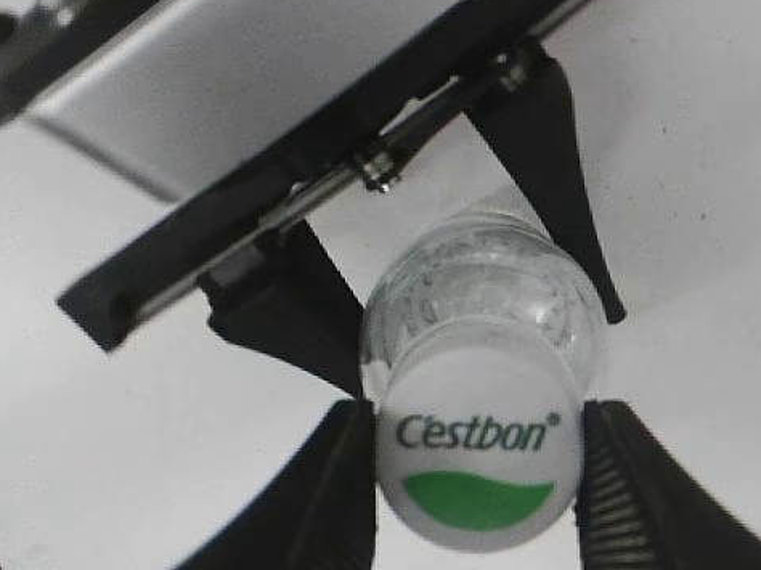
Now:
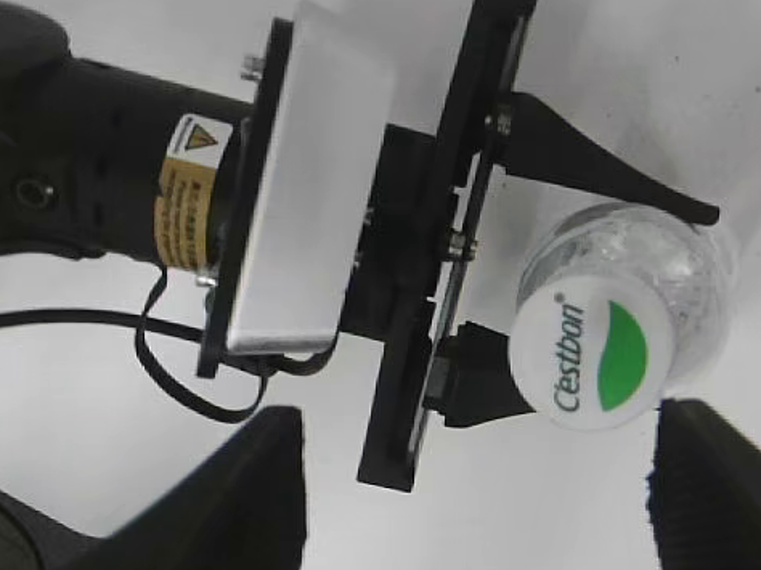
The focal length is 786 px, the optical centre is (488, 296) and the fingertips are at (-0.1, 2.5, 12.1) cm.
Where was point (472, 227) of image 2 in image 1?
[404, 158]
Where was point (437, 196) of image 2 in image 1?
[391, 96]
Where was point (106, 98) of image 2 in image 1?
out of view
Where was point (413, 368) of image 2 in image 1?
[217, 240]
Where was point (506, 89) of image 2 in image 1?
[535, 38]
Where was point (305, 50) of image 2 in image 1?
out of view
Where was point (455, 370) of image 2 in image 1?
[268, 278]
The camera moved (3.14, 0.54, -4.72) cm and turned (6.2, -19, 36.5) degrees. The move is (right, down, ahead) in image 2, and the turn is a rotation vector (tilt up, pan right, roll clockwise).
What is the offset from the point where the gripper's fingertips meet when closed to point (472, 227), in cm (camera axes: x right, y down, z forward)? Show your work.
Same point in image 1: (404, 158)
Lens distortion: small
Without the rotation = (404, 158) rotated by (-6.2, 19, -36.5) degrees = (610, 235)
Shift in x = 610 - 472 = 138 px
Pixels from centre = 610 - 488 = 122 px
Depth = (focal length * move right - pixels from centre * move ahead) / shift = (786 * 3.14 - 122 * (-4.72)) / 138 = (2468.04 - (-575.84)) / 138 = 3043.88 / 138 = 22.1 cm
Right of the camera = (x - centre x) * depth / focal length = (472 - 488) * 22.1 / 786 = -0.4 cm
Down from the camera = (y - centre y) * depth / focal length = (227 - 296) * 22.1 / 786 = -1.9 cm
From the fingertips = (right, down, depth) - fingertips = (-0.4, -1.9, 22.1) - (-0.1, 2.5, 12.1) = (-0.3, -4.4, 10.0) cm
Would the fingertips close on that exact spot? no
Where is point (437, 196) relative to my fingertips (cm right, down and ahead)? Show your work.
Same point in image 1: (391, 96)
Lens distortion: small
Without the rotation = (391, 96) rotated by (-6.2, 19, -36.5) degrees = (564, 195)
Shift in x = 564 - 437 = 127 px
Pixels from centre = 564 - 488 = 76 px
Depth = (focal length * move right - pixels from centre * move ahead) / shift = (786 * 3.14 - 76 * (-4.72)) / 127 = (2468.04 - (-358.72)) / 127 = 2826.76 / 127 = 22.3 cm
Right of the camera = (x - centre x) * depth / focal length = (437 - 488) * 22.3 / 786 = -1.4 cm
Down from the camera = (y - centre y) * depth / focal length = (196 - 296) * 22.3 / 786 = -2.8 cm
From the fingertips = (right, down, depth) - fingertips = (-1.4, -2.8, 22.3) - (-0.1, 2.5, 12.1) = (-1.3, -5.3, 10.2) cm
Would the fingertips close on that exact spot? no
